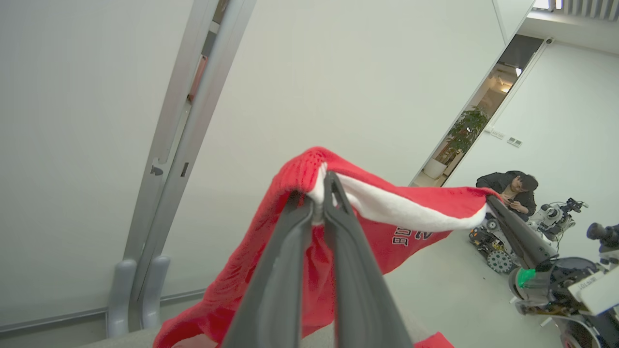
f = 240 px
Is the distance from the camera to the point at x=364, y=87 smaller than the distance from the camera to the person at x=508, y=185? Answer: Yes
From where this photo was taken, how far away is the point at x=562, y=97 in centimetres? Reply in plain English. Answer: Its depth is about 255.1 cm.
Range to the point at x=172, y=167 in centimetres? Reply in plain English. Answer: I'd estimate 46.3 cm.
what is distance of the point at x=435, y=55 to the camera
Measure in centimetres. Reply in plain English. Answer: Somewhere near 71.0 cm.
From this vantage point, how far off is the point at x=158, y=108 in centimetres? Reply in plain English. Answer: Close to 39.3 cm.
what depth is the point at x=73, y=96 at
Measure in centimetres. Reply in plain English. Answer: 32.1 cm, roughly.
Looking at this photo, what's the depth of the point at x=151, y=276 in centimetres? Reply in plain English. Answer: The camera is 57.5 cm from the point at x=151, y=276.
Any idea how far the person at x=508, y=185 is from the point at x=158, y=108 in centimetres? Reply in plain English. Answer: The distance is about 332.5 cm.
